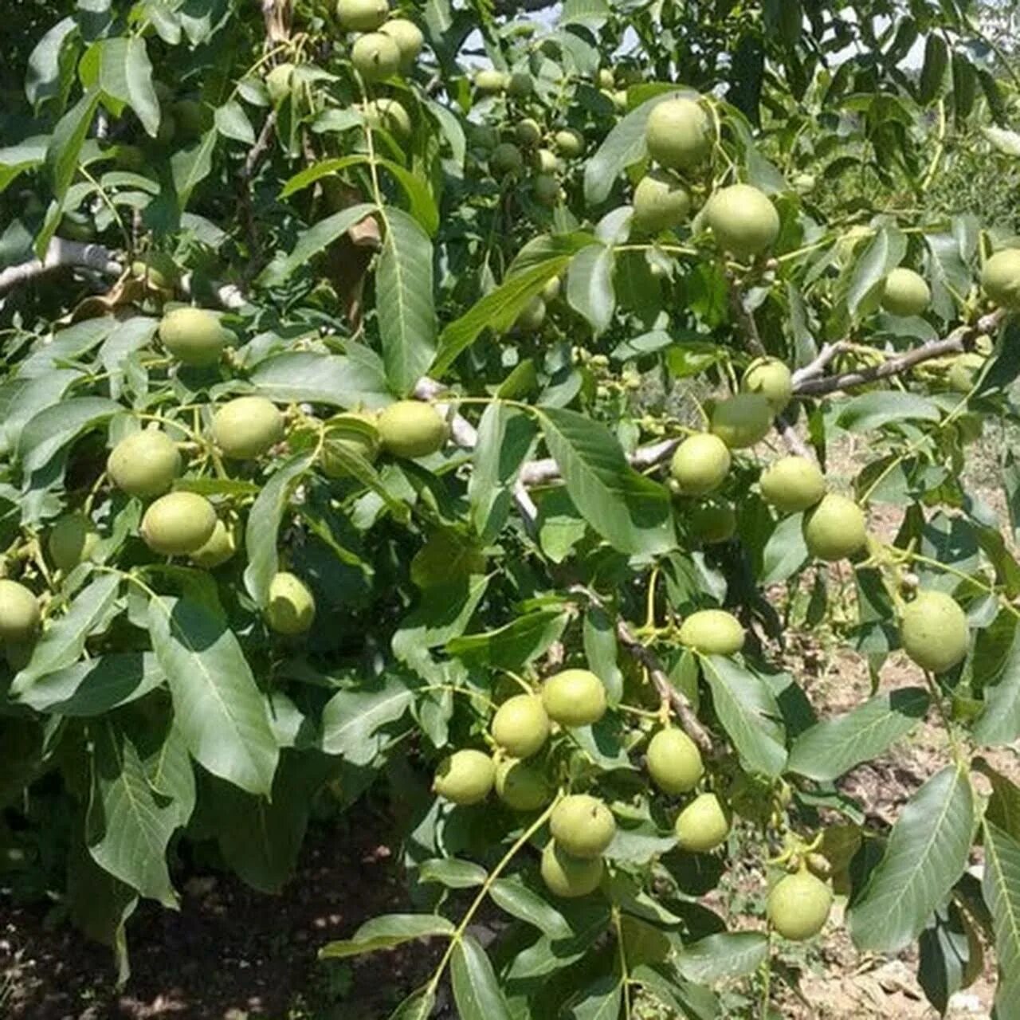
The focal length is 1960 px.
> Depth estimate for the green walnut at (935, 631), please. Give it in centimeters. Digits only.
115.9
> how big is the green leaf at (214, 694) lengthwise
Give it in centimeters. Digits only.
12.7
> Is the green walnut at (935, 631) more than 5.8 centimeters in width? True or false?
False.
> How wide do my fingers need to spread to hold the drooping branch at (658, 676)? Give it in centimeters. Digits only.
1.1
